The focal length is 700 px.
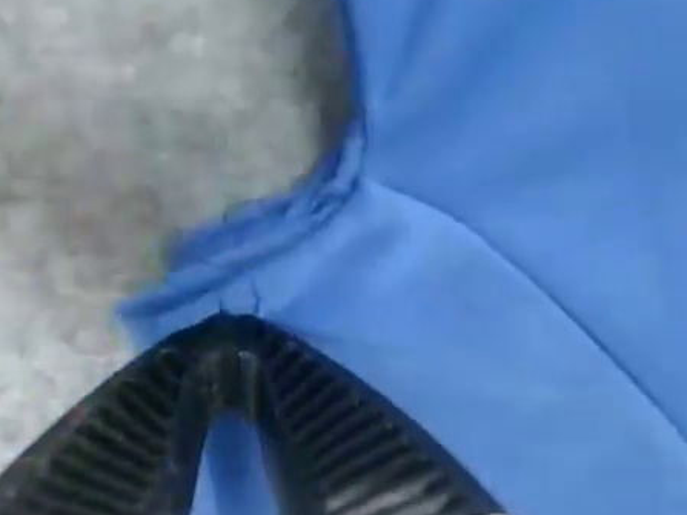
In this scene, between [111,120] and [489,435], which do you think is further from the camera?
[489,435]

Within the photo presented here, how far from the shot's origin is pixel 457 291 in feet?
0.395

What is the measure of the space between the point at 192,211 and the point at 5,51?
0.116ft

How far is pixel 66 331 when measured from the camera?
12.2cm

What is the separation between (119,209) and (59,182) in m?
0.010

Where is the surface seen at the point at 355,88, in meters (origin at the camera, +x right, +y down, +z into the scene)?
(0.002, -0.024, 0.100)

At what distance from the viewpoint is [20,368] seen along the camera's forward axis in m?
0.126

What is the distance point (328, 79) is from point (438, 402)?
6.5cm

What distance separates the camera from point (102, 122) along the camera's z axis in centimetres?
10.1

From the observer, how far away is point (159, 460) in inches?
3.69

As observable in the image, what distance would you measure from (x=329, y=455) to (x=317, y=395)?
1.2 centimetres

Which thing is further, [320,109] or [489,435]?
[489,435]

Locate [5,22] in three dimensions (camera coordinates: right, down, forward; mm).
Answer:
(-47, -33, 93)

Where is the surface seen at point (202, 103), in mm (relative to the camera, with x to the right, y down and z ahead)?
(-21, -23, 100)

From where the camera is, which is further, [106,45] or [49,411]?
[49,411]

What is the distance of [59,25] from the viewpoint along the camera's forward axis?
0.094m

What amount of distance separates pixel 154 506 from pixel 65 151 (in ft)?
0.176

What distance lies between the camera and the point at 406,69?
0.327 ft

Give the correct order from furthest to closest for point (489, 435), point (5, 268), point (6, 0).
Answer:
point (489, 435)
point (5, 268)
point (6, 0)

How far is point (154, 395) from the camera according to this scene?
104mm

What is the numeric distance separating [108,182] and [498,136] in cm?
6.0

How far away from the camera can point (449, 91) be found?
103 mm

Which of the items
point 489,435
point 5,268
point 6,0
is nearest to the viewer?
point 6,0
